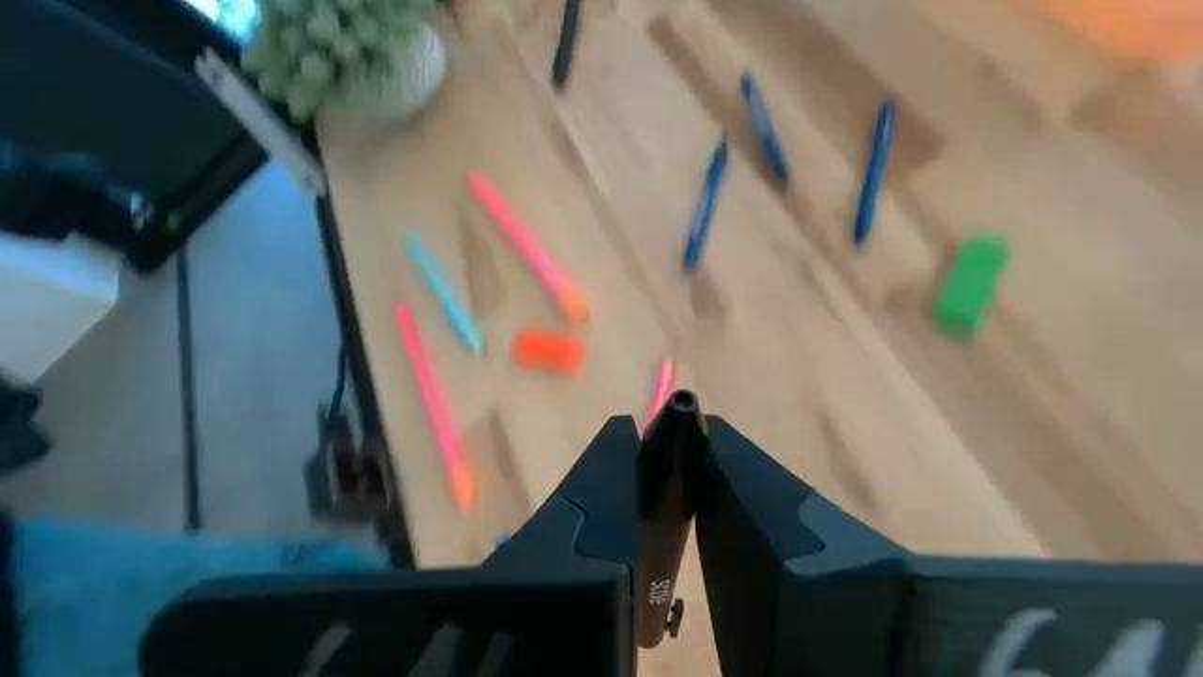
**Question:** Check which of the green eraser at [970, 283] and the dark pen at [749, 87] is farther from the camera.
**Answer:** The dark pen.

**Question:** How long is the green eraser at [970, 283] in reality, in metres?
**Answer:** 0.052 m.

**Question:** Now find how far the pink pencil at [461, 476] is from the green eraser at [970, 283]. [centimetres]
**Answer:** 31.6 cm.

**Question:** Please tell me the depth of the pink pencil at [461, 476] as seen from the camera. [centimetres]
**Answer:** 40.1 cm.

